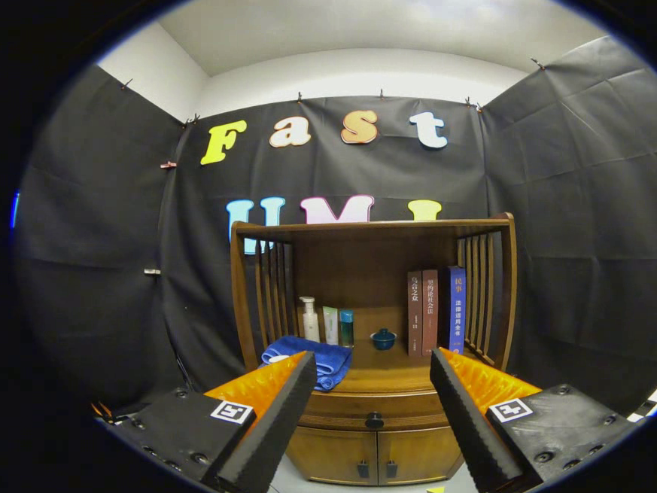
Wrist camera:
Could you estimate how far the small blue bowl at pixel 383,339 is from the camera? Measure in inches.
24.7 in, roughly.
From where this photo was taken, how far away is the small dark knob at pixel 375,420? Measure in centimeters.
Estimated at 36.6 cm.
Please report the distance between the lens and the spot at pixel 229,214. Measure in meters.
Roughly 1.229 m from the viewpoint.
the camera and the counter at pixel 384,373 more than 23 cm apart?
yes
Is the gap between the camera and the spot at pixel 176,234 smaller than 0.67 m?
no
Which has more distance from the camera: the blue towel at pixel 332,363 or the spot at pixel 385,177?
The spot at pixel 385,177, I'd say.
